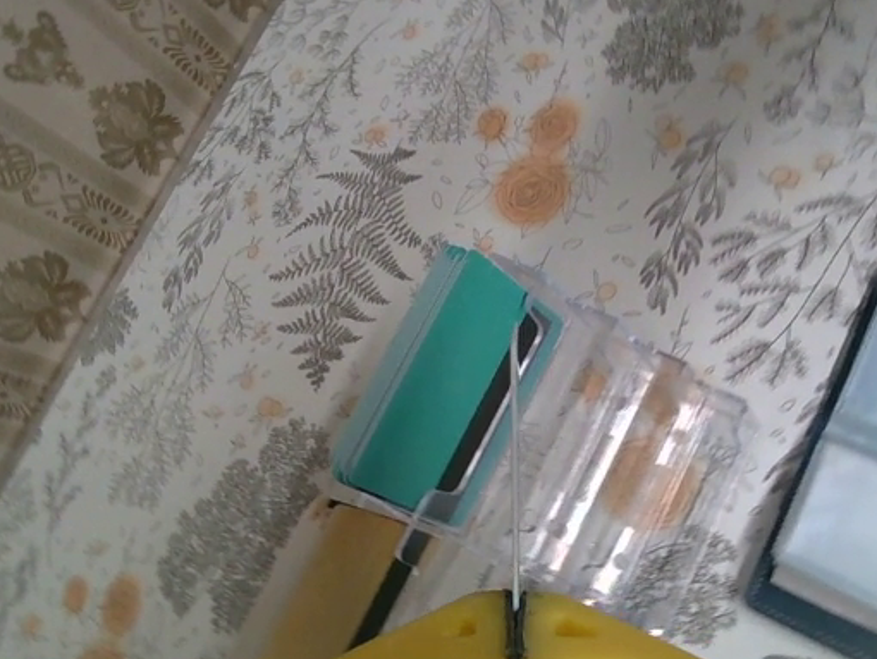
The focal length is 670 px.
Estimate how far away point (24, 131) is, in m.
0.423
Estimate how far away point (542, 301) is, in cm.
25.0
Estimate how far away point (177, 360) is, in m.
0.427
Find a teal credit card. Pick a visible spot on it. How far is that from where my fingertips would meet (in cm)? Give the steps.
Where the fingertips would meet: at (514, 628), depth: about 9.4 cm
Teal credit card: at (429, 429), depth: about 23.3 cm
Forward = object depth - fingertip depth = 23.3 - 9.4 = 13.9 cm
Right of the fingertips: about -2.7 cm
Down from the fingertips: about -1.8 cm
Total distance = sqrt(forward^2 + right^2 + down^2) = sqrt(13.9^2 + (-2.7)^2 + (-1.8)^2) = 14.3 cm
